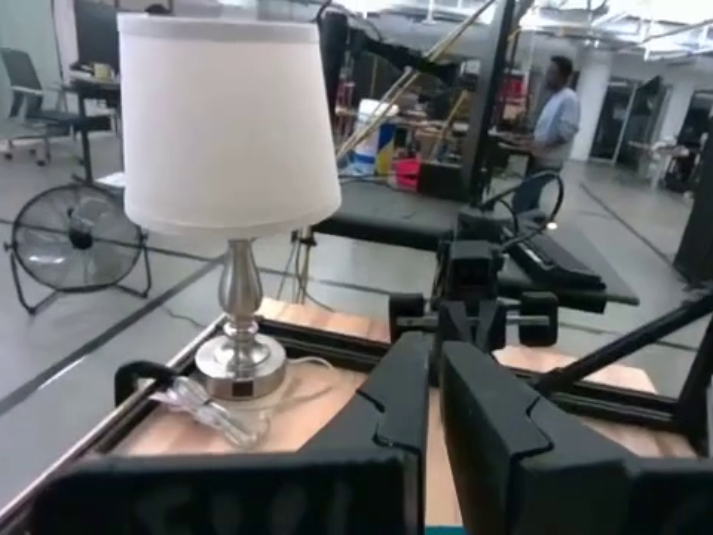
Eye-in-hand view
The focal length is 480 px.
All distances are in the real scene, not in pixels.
**Question:** What's the as-the-crow-flies distance from the spot at 95,409 to the spot at 242,421?
**Answer:** 1.53 m

**Question:** Looking at this photo, what's the depth of the spot at 164,317?
**Answer:** 2.49 m

**Question:** Looking at this photo, what's the depth of the spot at 95,409?
**Answer:** 1.84 m

**Question:** Let me know the depth of the spot at 61,315.
**Answer:** 2.41 m

**Question:** I'd like to know which is nearer the camera: the spot at 61,216 or the spot at 242,421.
**Answer:** The spot at 242,421

**Question:** What's the distance from my viewpoint to the spot at 403,476?
**Answer:** 0.03 m

**Question:** What distance is the spot at 542,431 from the camera at?
**Answer:** 0.06 m

